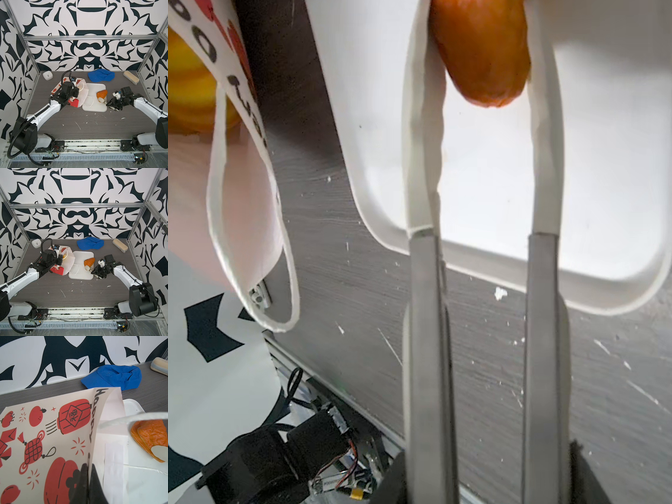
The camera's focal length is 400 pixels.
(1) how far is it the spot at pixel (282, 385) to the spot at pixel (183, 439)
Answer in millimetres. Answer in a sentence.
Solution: A straight line from the spot at pixel (282, 385) to the spot at pixel (183, 439) would be 160 mm long.
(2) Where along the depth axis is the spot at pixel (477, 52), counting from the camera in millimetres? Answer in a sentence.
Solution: The z-distance from the camera to the spot at pixel (477, 52) is 113 mm.
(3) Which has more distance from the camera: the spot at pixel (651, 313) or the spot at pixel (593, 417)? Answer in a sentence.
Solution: Of the pair the spot at pixel (593, 417) and the spot at pixel (651, 313), the one farther out is the spot at pixel (593, 417).
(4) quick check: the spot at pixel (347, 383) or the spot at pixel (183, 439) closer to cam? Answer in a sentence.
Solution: Looking at the spot at pixel (347, 383) and the spot at pixel (183, 439), the camera sits closer to the spot at pixel (347, 383).
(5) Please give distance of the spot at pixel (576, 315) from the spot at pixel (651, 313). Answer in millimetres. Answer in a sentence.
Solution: The segment joining the spot at pixel (576, 315) and the spot at pixel (651, 313) has a length of 40 mm.
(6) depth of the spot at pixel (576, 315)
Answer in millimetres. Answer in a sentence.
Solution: The camera's distance to the spot at pixel (576, 315) comes out to 186 mm.
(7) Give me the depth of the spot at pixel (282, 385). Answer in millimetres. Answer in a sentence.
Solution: The spot at pixel (282, 385) sits 836 mm from the camera.
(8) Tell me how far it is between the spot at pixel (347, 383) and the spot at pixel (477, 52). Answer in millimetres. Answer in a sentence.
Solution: Between the spot at pixel (347, 383) and the spot at pixel (477, 52), the distance is 467 mm.
